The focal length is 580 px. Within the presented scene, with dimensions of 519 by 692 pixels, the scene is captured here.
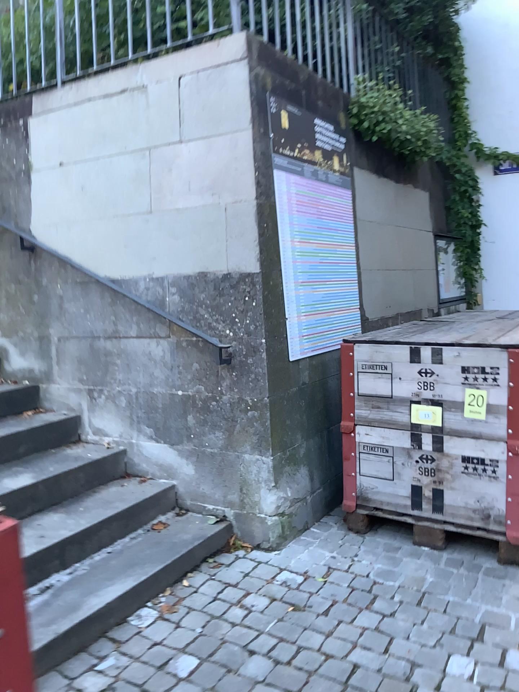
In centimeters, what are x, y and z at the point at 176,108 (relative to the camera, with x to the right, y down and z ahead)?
(-40, -112, 280)

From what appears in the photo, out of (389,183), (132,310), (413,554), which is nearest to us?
(413,554)

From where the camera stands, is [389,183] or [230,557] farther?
[389,183]

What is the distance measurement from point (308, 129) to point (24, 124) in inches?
67.2

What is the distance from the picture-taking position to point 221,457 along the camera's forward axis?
9.10 feet

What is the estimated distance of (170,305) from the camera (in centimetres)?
287

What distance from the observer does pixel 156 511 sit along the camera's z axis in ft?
9.04

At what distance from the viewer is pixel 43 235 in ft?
10.8

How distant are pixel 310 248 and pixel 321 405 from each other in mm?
814

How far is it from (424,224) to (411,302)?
0.74 m

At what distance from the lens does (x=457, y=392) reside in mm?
2498

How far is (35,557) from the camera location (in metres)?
2.30

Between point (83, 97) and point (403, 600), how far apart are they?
113 inches

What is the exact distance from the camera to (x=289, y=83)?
9.51 feet

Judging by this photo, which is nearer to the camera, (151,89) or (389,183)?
(151,89)

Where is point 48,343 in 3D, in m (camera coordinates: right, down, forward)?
(-1.21, 0.03, 3.32)

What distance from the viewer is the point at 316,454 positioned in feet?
9.55

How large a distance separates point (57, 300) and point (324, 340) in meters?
1.52

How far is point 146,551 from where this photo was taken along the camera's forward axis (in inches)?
96.7

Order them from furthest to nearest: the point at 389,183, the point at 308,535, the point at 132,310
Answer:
the point at 389,183, the point at 132,310, the point at 308,535

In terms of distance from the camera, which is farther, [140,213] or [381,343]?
[140,213]

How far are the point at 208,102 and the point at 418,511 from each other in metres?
2.13

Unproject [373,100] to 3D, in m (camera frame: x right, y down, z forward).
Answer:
(0.70, -1.46, 3.54)
